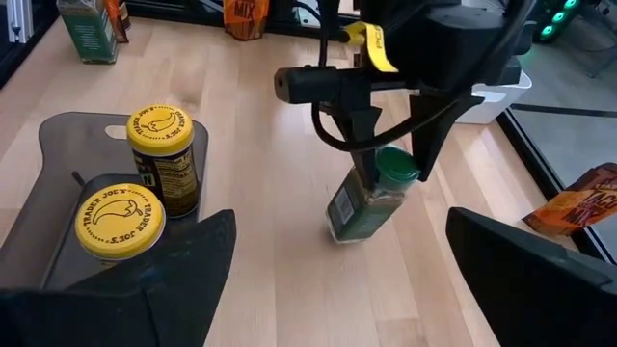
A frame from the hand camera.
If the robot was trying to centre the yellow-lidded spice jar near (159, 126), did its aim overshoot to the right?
yes

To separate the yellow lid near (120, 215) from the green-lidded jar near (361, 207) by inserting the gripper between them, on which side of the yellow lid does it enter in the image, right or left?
right

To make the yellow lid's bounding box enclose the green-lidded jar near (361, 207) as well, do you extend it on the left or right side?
right

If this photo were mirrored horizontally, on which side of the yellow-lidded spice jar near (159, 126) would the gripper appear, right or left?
left

